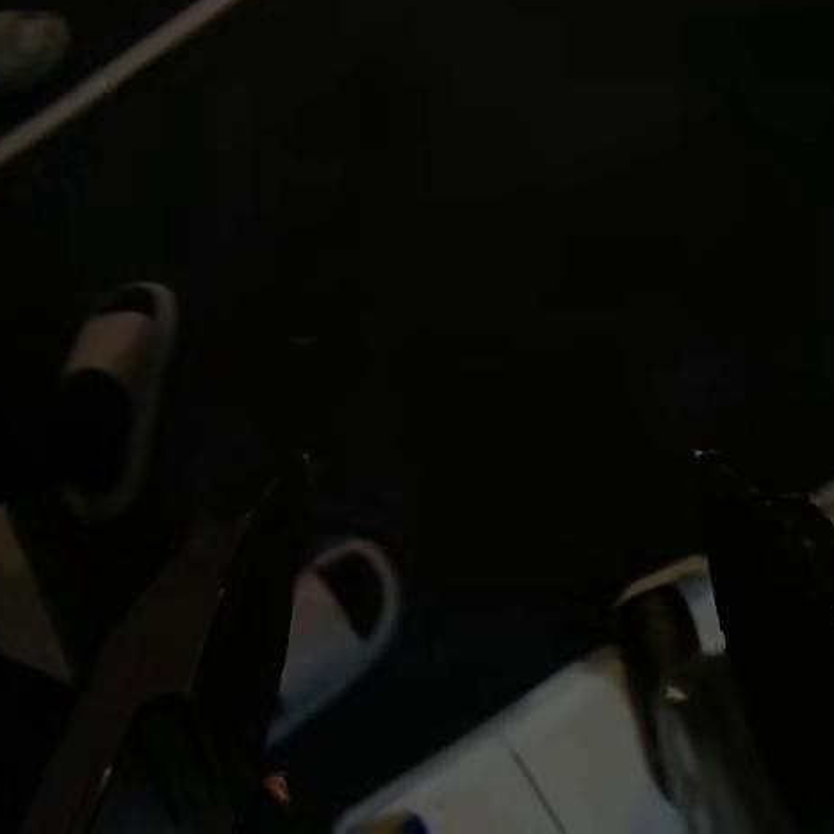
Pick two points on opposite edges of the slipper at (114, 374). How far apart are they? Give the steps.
Actual size ≈ 28.3 cm
Opposite edges: (84, 518), (134, 283)
Apparent size = √((134 − 84)² + (518 − 283)²) = 240 px
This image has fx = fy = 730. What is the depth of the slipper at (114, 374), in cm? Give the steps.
Depth = focal length × actual size ÷ apparent size = 730 × 28.3 ÷ 240 = 86.1 cm
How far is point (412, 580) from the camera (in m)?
0.71
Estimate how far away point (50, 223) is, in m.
0.91
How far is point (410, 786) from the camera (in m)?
0.67
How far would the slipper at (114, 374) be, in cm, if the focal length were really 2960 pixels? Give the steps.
Depth = focal length × actual size ÷ apparent size = 2960 × 28.3 ÷ 240 = 349.0 cm
